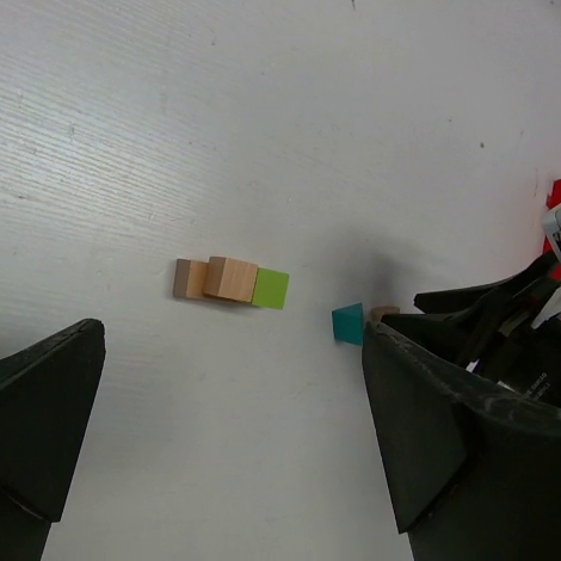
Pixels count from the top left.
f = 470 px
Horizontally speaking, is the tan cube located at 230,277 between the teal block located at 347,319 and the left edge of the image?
yes
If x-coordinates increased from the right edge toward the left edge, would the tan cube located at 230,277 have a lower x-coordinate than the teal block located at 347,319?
no
